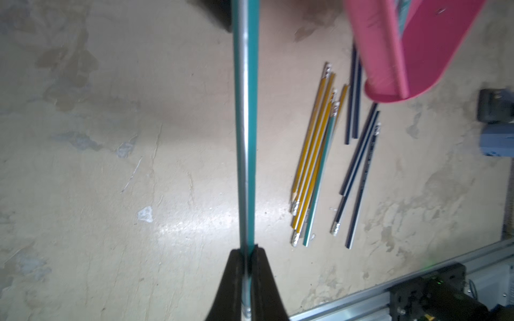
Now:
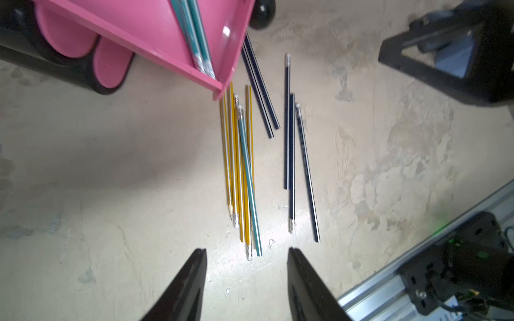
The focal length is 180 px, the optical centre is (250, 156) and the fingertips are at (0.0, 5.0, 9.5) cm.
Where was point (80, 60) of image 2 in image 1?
out of view
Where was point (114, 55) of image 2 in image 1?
out of view
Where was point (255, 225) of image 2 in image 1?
[311, 218]
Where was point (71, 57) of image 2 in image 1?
out of view
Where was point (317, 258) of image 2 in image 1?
[341, 261]
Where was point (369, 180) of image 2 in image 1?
[400, 210]
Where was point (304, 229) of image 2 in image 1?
[341, 234]
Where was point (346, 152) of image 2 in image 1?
[395, 181]
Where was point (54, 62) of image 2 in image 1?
out of view
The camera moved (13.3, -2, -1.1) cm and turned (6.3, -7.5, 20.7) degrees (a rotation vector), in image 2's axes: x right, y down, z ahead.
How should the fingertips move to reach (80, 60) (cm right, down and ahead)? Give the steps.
Same point in image 1: out of view, so can't triangulate
Depth by eye ~ 16.4 cm
Right of the camera ~ -15.5 cm
Down from the camera ~ -8.2 cm
From the fingertips = (right, down, depth) - fingertips = (-15.5, -8.2, 16.4) - (0.0, 5.0, 9.5) = (-15.5, -13.2, 6.9) cm
Between the fingers? no
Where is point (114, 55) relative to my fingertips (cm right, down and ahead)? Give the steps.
Same point in image 1: out of view, so can't triangulate
Depth by eye ~ 20.2 cm
Right of the camera ~ -15.2 cm
Down from the camera ~ -10.6 cm
From the fingertips = (right, down, depth) - fingertips = (-15.2, -10.6, 20.2) - (0.0, 5.0, 9.5) = (-15.2, -15.6, 10.7) cm
Between the fingers? no
